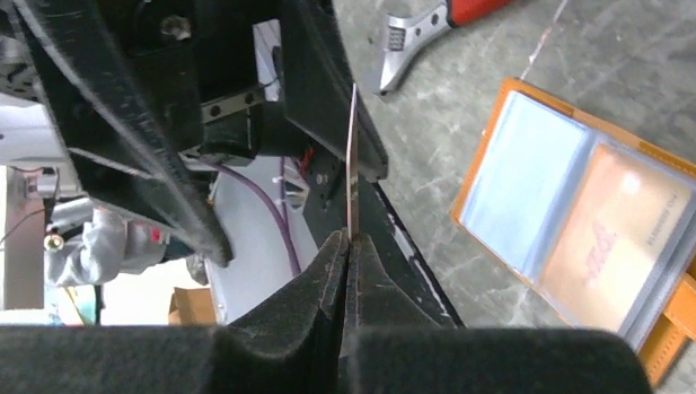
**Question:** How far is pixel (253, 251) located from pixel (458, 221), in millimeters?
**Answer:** about 497 millimeters

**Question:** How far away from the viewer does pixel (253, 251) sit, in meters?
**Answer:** about 0.78 meters

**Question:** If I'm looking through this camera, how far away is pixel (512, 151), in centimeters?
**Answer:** about 29 centimeters

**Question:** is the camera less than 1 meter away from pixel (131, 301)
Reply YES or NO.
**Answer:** NO

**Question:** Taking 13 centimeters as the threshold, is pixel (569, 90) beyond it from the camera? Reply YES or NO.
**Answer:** YES

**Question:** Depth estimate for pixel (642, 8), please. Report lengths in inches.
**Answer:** about 9 inches

